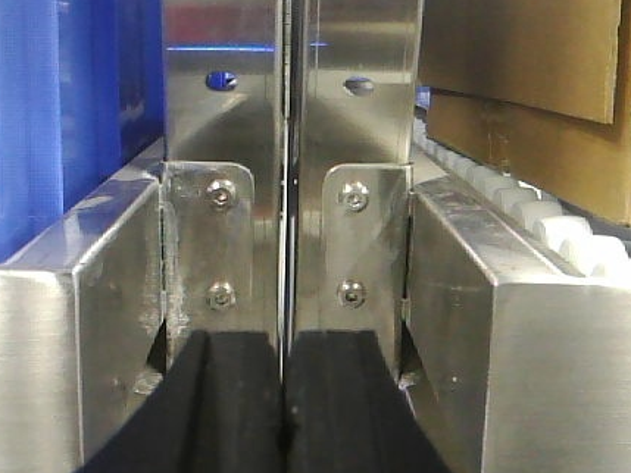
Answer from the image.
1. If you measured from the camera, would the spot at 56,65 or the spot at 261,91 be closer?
The spot at 56,65.
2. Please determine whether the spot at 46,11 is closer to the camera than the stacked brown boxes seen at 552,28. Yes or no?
Yes.
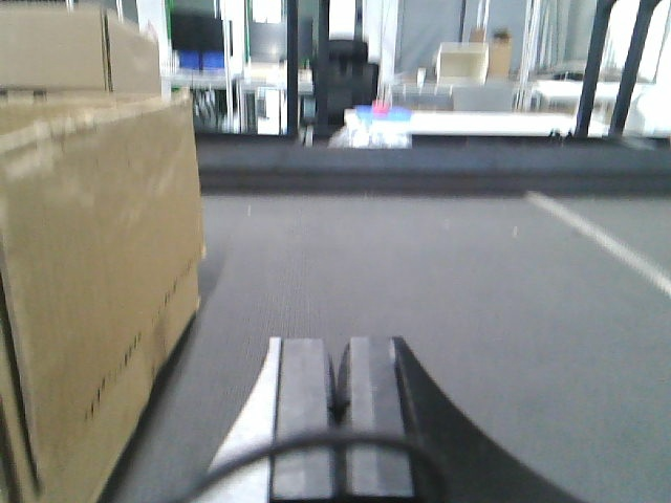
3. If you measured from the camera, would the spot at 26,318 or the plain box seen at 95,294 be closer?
The spot at 26,318.
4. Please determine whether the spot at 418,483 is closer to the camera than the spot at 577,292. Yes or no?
Yes.
